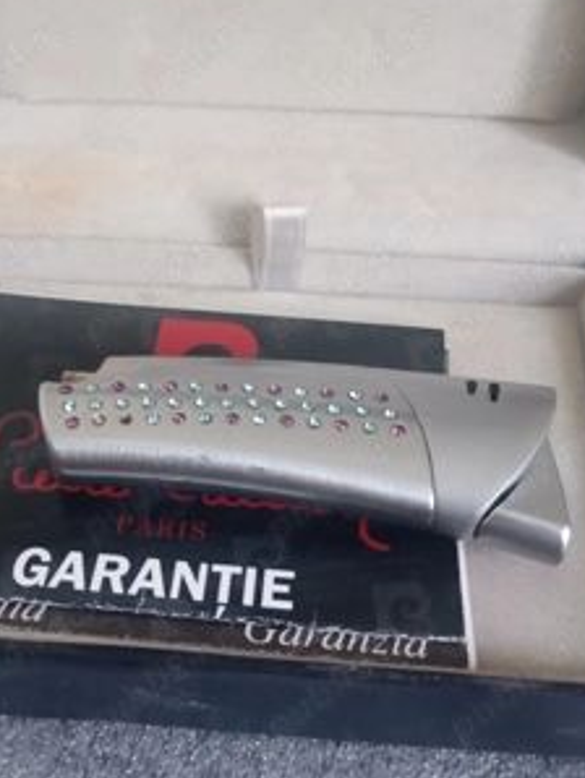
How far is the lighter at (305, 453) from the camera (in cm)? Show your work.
Edge pixels: (41, 387), (559, 476)
Actual size: about 7.9 cm
Size in the image = sqrt((559 - 41)^2 + (476 - 387)^2) = 526 px
Focal length: about 840 px
Distance = focal length * actual size / size in the image = 840 * 7.9 / 526 = 12.6 cm
